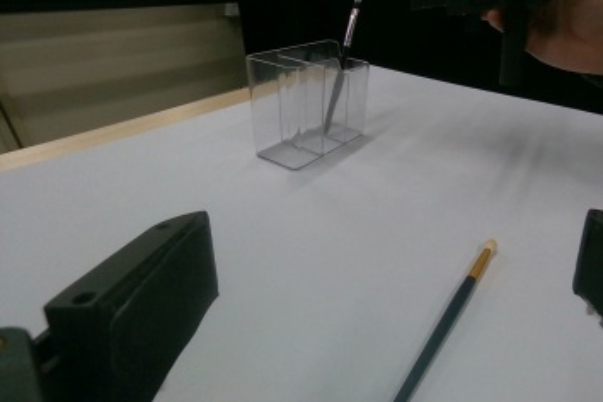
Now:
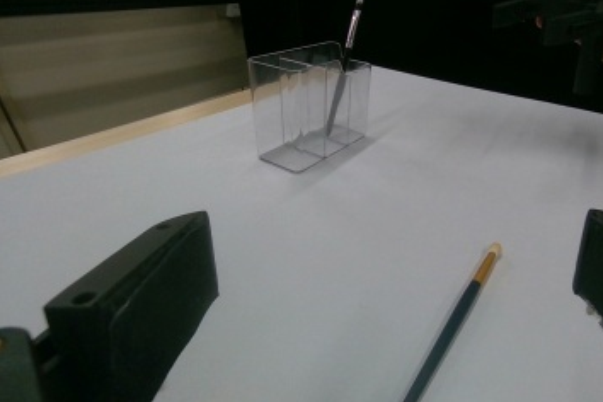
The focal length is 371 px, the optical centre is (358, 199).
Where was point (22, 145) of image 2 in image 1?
[19, 142]
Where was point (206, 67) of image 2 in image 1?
[205, 65]
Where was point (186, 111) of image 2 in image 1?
[184, 109]
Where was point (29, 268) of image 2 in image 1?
[26, 263]
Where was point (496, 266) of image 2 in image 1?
[491, 262]
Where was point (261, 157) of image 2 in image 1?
[259, 154]
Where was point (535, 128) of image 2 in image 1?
[532, 128]
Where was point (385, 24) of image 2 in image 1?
[384, 24]
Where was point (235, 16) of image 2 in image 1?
[234, 15]
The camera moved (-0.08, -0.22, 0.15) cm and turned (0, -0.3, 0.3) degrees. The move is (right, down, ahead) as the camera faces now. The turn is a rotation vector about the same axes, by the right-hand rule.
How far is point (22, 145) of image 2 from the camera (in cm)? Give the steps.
Same point in image 1: (19, 142)
Lens distortion: small
Corrected for the turn = (19, 142) rotated by (0, 0.3, -0.3) degrees = (22, 144)
Disparity in y = 144 - 145 = -1 px, too small to triangulate
Estimated depth ≈ 123.9 cm
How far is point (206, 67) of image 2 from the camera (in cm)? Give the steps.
Same point in image 1: (205, 65)
Lens distortion: small
Corrected for the turn = (205, 65) rotated by (0, 0.3, -0.3) degrees = (207, 66)
Disparity in x = 207 - 206 = 1 px, too small to triangulate
Estimated depth ≈ 168.7 cm
